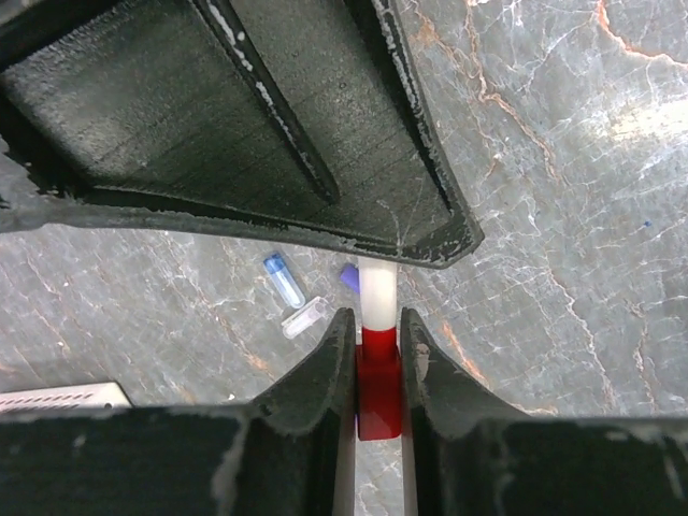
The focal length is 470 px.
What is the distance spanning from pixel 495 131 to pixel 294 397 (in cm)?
22.1

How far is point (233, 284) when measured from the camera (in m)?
0.37

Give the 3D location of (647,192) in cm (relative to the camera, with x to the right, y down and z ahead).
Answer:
(16.9, -3.6, 24.2)

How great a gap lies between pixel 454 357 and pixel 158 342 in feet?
0.86

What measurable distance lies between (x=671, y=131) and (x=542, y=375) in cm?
17.6

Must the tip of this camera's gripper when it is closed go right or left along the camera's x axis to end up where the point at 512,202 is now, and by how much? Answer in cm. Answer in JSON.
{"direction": "right", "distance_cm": 8.9}

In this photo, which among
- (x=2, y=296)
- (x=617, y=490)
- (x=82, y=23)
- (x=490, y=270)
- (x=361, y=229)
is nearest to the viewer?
(x=617, y=490)

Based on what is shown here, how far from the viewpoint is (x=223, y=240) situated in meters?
0.36

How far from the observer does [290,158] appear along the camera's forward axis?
0.288 ft

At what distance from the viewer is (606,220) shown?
25.6 centimetres

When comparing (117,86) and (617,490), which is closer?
(617,490)

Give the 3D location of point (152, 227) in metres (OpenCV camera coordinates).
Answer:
(-0.032, -0.005, 0.081)

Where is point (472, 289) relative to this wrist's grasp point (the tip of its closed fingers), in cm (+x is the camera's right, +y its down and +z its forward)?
(7.4, 0.2, 15.6)

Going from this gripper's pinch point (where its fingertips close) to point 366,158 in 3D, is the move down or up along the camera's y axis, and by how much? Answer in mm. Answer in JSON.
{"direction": "up", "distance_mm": 39}

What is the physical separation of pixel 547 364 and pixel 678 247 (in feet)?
0.37

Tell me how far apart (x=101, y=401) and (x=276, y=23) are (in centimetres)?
46.8

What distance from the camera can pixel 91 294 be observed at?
16.95 inches

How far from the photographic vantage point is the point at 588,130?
0.787ft

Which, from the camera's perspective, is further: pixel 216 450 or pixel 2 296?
pixel 2 296

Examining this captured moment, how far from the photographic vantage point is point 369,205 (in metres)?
0.10

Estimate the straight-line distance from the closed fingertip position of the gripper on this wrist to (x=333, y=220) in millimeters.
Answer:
61

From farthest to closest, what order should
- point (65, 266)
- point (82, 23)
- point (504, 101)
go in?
point (65, 266)
point (504, 101)
point (82, 23)

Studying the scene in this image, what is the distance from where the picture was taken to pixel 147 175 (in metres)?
0.08

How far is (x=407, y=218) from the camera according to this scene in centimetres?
10.0

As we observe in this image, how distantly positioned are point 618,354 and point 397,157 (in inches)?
10.70

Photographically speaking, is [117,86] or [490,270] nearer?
[117,86]

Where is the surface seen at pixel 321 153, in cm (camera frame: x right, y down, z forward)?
(-0.4, -2.0, 9.0)
